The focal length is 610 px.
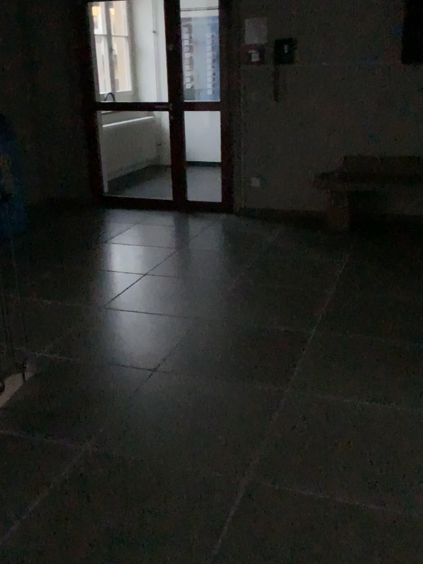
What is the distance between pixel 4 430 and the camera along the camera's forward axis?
102 inches

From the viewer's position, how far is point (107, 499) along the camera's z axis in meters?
2.18

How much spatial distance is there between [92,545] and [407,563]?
99 centimetres

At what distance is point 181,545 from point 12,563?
1.74 feet

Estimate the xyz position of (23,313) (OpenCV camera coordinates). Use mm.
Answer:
(-1180, 198, 3809)

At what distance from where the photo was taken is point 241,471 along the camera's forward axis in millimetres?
2302

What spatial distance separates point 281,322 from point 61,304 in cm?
144

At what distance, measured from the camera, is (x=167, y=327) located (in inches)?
141

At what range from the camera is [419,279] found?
4.17 meters

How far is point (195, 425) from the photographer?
260 cm

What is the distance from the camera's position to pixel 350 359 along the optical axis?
312 cm

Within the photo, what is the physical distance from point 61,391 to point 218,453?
924 millimetres

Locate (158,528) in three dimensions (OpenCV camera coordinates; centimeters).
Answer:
(-18, 82, 203)

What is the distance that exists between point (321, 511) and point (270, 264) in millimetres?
2651

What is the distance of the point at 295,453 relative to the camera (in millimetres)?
2396

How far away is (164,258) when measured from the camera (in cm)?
478

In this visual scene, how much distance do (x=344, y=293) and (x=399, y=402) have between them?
1337 mm

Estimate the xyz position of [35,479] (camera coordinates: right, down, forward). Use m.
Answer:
(-0.66, 0.75, 2.29)
